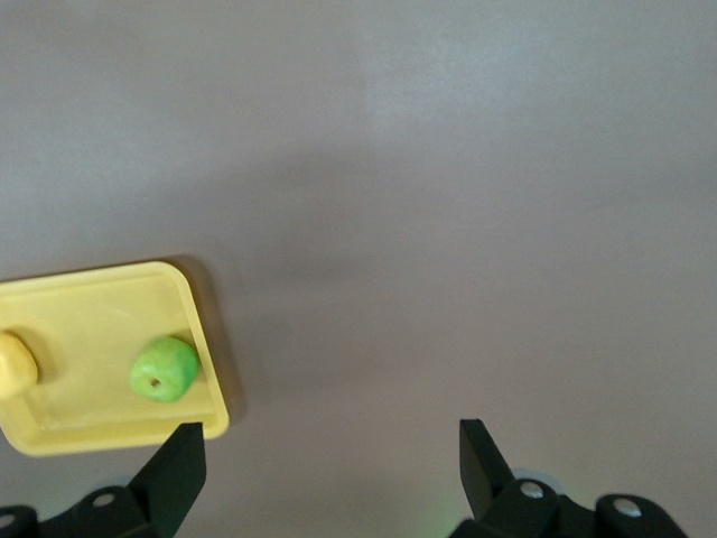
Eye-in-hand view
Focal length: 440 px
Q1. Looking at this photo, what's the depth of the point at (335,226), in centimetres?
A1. 52.9 centimetres, roughly.

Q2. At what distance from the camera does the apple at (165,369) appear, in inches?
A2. Its depth is about 20.8 inches.

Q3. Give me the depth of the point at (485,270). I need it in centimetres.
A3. 53.9 centimetres from the camera.

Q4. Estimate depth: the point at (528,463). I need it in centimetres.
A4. About 63.6 centimetres.

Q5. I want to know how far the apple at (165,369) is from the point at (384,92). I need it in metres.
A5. approx 0.417 metres

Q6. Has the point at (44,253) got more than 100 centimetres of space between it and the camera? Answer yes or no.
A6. no

